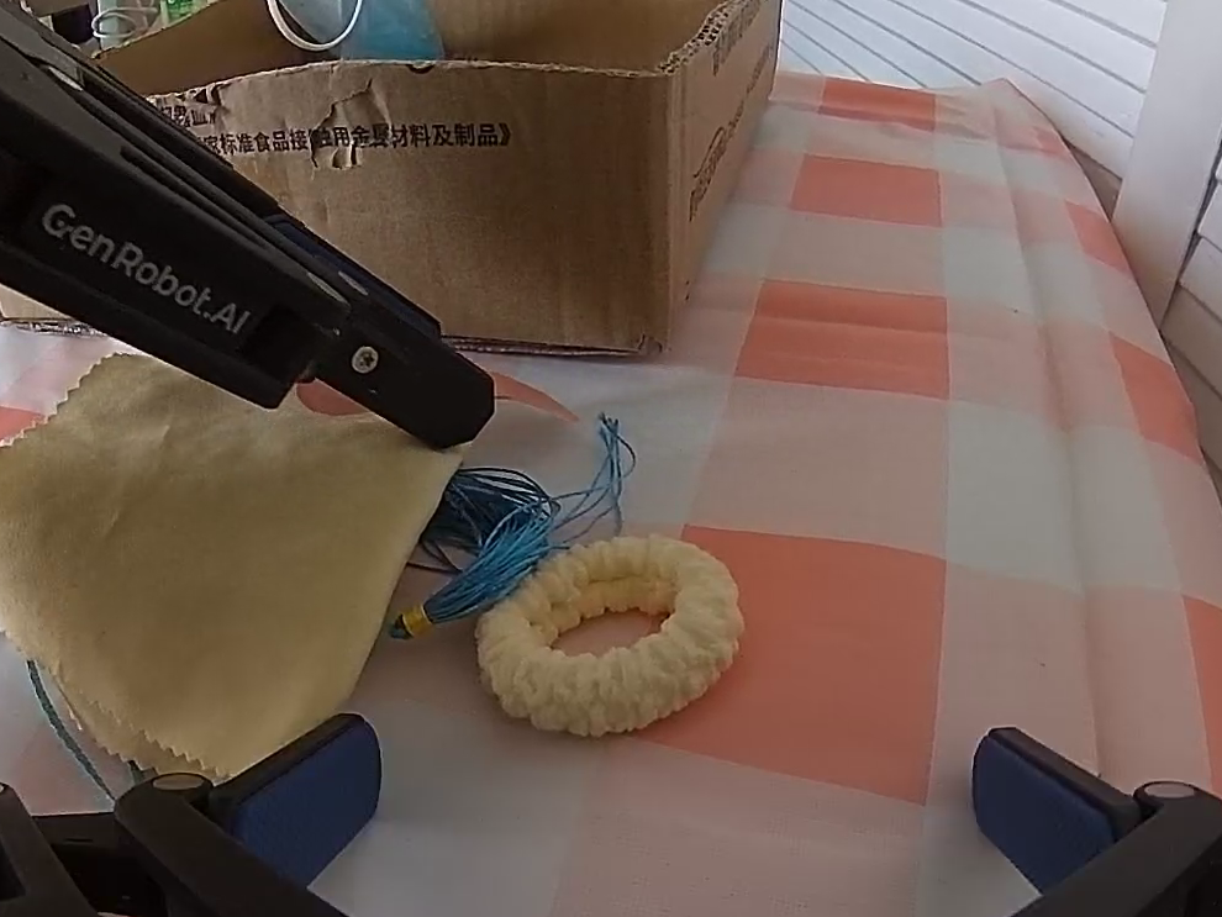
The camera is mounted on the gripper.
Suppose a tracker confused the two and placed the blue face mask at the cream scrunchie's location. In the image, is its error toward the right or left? right
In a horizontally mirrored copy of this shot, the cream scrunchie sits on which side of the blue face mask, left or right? left
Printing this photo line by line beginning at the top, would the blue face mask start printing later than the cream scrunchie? no
